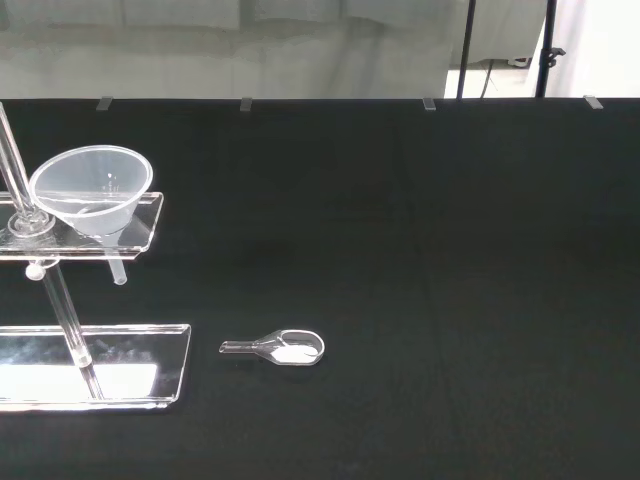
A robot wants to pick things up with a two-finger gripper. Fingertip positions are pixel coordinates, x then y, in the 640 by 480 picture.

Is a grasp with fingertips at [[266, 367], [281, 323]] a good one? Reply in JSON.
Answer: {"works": true}

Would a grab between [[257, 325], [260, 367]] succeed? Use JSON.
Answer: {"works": false, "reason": "slips"}

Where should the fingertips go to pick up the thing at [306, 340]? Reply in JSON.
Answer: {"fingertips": [[289, 362], [296, 327]]}

